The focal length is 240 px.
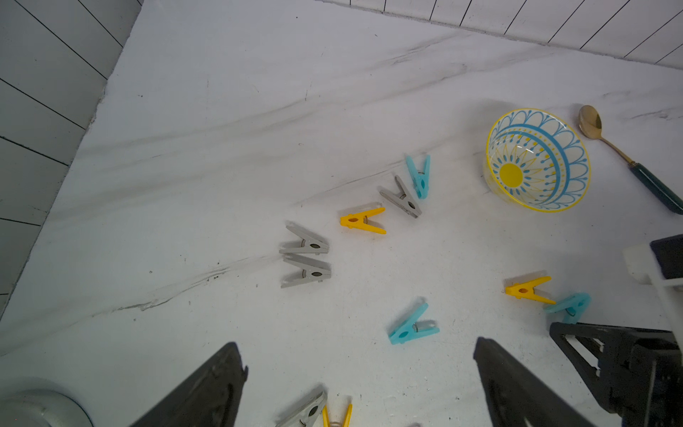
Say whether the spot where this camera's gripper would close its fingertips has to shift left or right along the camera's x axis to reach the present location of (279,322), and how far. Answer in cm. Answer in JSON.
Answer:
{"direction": "left", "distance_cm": 7.9}

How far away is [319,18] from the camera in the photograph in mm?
365

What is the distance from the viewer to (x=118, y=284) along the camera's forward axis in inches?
10.20

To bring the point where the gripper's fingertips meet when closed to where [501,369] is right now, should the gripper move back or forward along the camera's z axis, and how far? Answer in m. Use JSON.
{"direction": "back", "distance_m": 0.018}

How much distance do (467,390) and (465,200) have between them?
7.92 inches

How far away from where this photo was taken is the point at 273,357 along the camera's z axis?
0.828ft

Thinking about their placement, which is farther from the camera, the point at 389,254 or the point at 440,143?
the point at 440,143

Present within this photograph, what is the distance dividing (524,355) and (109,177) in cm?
52.1

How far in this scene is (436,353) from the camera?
0.26 metres

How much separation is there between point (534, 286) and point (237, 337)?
34.0cm

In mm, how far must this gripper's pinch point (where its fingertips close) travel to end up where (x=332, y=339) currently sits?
183

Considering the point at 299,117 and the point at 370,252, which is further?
the point at 299,117

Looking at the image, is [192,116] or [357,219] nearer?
[357,219]

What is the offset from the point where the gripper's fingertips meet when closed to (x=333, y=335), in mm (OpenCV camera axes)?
(-20, 73, 166)

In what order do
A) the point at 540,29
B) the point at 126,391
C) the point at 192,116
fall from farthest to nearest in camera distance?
the point at 540,29 > the point at 192,116 > the point at 126,391

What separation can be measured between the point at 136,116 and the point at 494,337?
0.51 metres

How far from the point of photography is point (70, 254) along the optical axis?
263 millimetres

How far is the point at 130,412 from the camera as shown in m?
0.23

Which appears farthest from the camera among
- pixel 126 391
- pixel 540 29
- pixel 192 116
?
pixel 540 29

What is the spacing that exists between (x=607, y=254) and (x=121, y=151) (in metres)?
0.62

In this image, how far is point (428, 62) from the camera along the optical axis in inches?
14.10

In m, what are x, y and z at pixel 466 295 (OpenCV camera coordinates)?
(0.134, 0.089, 0.281)

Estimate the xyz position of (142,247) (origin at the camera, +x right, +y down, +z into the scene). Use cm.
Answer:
(-23.6, 3.5, 27.0)

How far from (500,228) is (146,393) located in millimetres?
425

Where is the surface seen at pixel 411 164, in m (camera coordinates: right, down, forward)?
(0.077, -0.060, 0.311)

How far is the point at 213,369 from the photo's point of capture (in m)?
0.08

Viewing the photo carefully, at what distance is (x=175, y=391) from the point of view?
0.07 meters
